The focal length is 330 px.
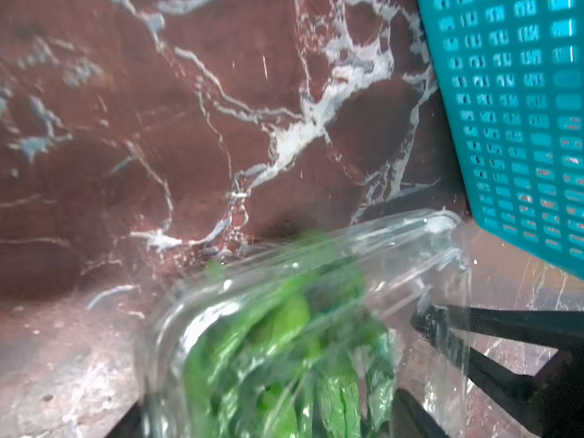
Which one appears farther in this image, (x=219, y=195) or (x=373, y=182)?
(x=373, y=182)

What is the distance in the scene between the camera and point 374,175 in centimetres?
20.0

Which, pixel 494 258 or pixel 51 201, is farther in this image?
pixel 494 258

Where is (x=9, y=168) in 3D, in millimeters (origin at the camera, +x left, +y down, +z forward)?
(88, -15, 99)

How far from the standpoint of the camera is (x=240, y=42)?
0.450ft

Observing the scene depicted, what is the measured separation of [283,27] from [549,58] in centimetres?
11.9

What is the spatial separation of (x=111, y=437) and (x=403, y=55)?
212 millimetres

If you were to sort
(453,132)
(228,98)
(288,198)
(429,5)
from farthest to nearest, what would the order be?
1. (453,132)
2. (429,5)
3. (288,198)
4. (228,98)

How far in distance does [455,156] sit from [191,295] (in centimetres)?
20.8

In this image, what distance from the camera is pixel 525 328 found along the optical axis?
14.8cm

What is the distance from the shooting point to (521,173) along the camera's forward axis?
0.205 m

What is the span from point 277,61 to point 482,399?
14.52 inches

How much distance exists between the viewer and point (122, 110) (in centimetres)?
11.5

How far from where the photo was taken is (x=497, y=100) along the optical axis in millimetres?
187

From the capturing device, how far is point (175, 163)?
0.129m

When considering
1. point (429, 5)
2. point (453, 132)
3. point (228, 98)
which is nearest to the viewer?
point (228, 98)

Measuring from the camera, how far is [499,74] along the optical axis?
17.7 centimetres

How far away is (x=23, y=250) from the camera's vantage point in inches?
4.11

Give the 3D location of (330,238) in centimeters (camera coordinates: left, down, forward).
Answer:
(-2.1, 1.0, 18.6)

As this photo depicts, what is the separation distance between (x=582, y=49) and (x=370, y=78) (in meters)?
0.087

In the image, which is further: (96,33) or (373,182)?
(373,182)

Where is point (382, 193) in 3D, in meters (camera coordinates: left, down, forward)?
(-0.055, -0.014, 0.207)

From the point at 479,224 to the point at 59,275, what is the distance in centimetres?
27.3
